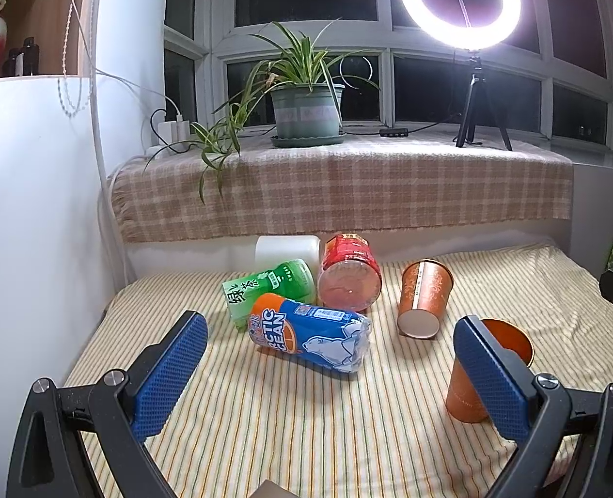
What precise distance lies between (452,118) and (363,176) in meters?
0.984

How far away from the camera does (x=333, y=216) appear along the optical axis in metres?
0.487

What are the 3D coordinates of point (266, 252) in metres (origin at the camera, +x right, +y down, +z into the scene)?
(-0.061, 0.006, 0.448)

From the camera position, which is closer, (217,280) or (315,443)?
(315,443)

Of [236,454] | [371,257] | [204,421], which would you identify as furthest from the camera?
[371,257]

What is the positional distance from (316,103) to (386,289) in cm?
34.9

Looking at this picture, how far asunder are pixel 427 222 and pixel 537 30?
148.2cm

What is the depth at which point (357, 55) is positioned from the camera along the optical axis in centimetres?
102.0

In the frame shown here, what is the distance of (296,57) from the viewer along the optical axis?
0.467m

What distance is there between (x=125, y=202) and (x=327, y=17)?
1.055 m

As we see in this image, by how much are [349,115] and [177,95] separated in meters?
0.704

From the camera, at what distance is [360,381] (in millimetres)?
290

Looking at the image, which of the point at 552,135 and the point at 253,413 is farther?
the point at 552,135

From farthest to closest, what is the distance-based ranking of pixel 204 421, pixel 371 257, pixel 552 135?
1. pixel 552 135
2. pixel 371 257
3. pixel 204 421

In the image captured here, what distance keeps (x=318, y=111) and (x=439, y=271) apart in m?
0.354

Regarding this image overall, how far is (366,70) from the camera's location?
105.3cm

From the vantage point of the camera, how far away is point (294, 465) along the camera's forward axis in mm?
207

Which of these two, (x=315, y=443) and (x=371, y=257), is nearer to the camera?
(x=315, y=443)

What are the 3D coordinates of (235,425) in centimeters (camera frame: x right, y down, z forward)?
(-7.1, 17.1, 24.8)

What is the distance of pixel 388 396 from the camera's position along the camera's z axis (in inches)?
10.49

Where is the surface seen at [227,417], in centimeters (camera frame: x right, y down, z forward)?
(-8.1, 16.8, 25.6)

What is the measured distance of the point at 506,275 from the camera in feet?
1.391

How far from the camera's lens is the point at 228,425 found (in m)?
0.247
